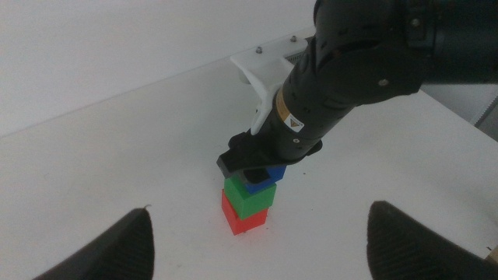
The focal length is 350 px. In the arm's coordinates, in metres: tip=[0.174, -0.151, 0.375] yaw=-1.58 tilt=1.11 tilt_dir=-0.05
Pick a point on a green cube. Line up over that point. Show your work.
Green cube: at (247, 203)
Where the gripper would land: below the image
Error right in the image ≈ 0.013 m
Error up in the image ≈ 0.179 m
Image right, in the arm's axes = (cos(yaw), sin(yaw)) = (cos(-1.58), sin(-1.58)) = (-0.009, -1.000)
Image up, in the arm's axes = (-sin(yaw), cos(yaw)) = (1.000, -0.009)
Move = error right · image right + error up · image up = 0.013 · (-0.009, -1.000) + 0.179 · (1.000, -0.009) = (0.179, -0.015) m
Target = tip + move = (0.174, -0.151) + (0.179, -0.015) = (0.353, -0.166) m
Distance to move = √(0.179² + (-0.015)²) = 0.180 m
Already lined up (within 0.02 m)? 0.180 ≥ 0.02, so no
